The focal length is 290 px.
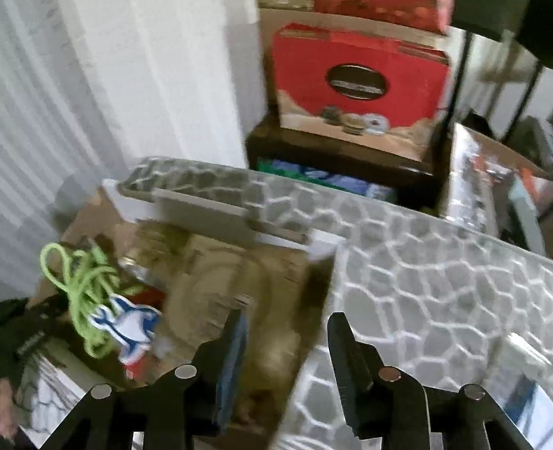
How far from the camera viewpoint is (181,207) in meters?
0.24

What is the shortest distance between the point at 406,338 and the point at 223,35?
0.49 meters

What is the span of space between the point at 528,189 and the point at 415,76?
0.38 m

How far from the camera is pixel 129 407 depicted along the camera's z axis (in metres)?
0.06

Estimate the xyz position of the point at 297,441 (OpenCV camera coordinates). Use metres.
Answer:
(0.014, 0.163, 0.174)

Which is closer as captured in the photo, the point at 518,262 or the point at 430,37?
the point at 518,262

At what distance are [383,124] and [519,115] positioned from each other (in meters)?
0.53

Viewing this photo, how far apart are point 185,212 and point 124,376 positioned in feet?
0.53

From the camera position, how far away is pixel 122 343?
19.1 cm

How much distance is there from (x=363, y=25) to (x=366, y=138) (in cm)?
24.6

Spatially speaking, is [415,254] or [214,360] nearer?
[214,360]

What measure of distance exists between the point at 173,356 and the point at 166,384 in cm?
11.2

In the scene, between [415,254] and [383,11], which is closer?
[415,254]

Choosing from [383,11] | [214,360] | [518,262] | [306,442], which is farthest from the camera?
[383,11]

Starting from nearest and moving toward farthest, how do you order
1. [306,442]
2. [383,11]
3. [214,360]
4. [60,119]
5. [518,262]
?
[214,360]
[306,442]
[518,262]
[60,119]
[383,11]

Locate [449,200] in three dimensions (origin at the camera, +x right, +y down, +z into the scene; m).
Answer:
(0.306, -0.047, 0.446)

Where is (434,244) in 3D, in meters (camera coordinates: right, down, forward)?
(0.156, 0.018, 0.256)

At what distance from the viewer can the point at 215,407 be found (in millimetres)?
66

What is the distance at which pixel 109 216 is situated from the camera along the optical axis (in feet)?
0.92

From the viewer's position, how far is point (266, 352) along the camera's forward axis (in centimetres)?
16.3

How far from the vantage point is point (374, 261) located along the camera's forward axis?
25.3 centimetres

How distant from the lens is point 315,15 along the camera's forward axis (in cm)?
46.9

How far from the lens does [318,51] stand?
0.45 meters
